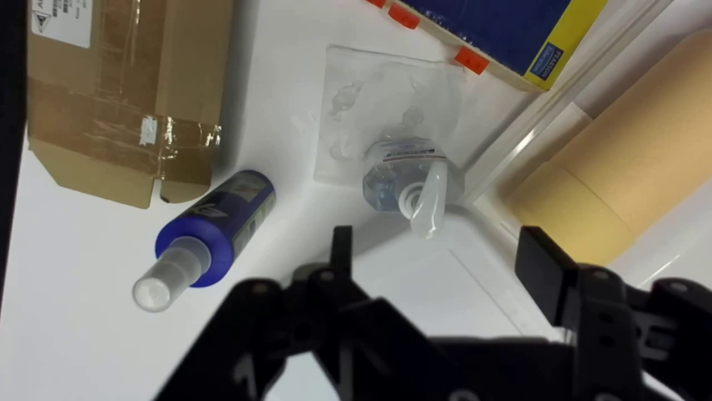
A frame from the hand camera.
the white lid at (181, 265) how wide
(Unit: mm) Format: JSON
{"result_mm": 22}
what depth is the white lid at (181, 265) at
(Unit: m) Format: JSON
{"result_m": 0.232}
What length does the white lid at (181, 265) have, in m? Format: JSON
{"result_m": 0.051}
